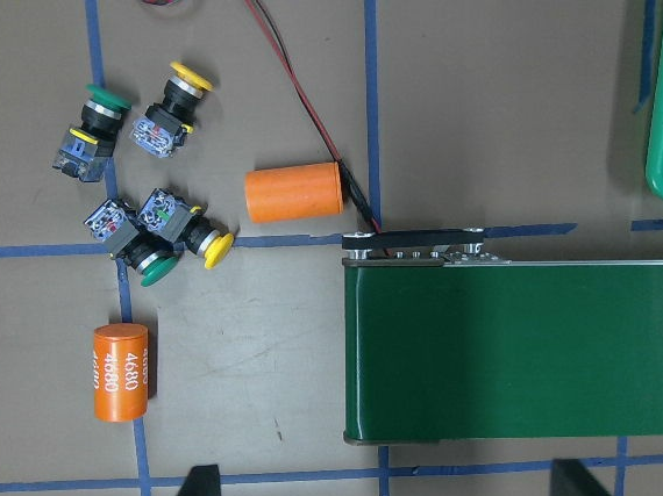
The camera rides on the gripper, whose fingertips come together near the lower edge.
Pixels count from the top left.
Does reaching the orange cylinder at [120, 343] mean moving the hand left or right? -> left
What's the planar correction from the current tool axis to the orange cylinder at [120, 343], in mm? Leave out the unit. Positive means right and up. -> (-209, -34)
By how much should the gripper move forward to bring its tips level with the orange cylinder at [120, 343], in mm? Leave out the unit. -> 315
